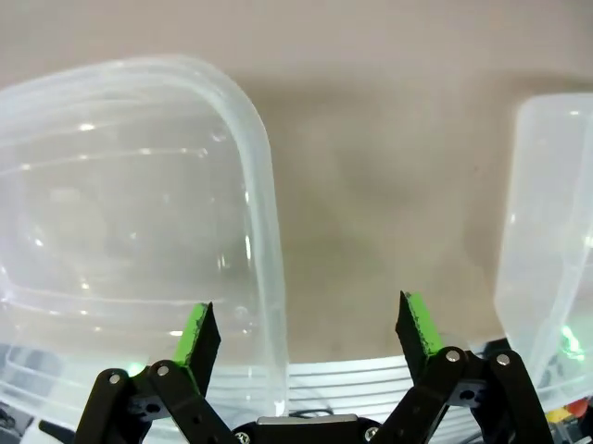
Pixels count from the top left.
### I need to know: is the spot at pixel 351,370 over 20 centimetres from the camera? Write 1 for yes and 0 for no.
1

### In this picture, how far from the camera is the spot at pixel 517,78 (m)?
~0.164 metres.

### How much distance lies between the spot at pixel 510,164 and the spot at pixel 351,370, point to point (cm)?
~20.3 centimetres.

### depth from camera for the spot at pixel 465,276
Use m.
~0.223 metres.

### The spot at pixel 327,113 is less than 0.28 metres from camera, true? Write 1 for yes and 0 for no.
1

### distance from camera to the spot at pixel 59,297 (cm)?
~23.9 centimetres.

